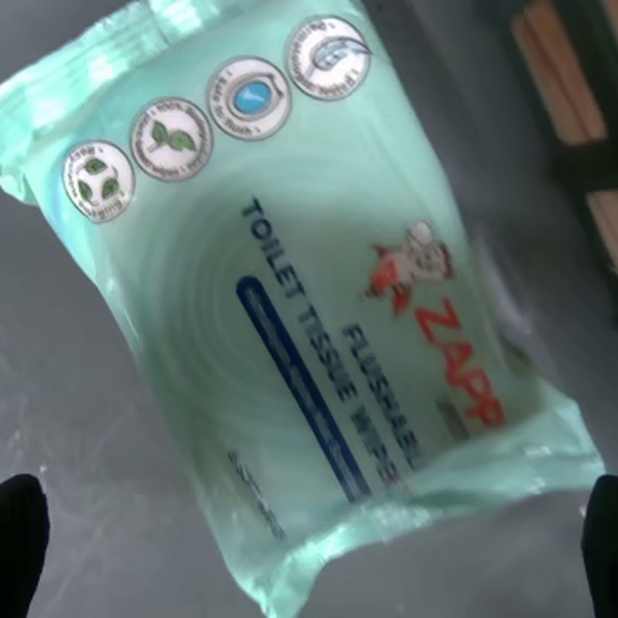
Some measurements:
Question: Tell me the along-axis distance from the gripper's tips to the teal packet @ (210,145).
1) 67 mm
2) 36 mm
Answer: 2

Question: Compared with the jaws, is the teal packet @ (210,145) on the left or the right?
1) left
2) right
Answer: 1

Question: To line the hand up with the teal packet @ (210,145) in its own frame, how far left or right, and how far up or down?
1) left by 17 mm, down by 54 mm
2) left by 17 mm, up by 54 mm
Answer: 2

